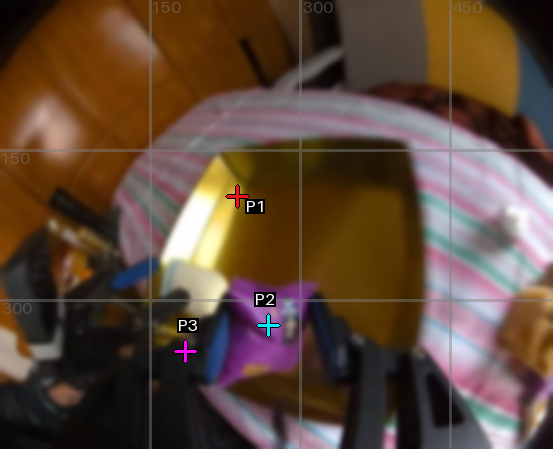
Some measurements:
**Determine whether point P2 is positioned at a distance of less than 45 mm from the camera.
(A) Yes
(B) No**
B

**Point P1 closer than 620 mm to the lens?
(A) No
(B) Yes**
B

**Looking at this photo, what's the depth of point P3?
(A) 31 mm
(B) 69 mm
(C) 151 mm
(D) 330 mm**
B

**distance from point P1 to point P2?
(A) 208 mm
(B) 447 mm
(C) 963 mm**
A

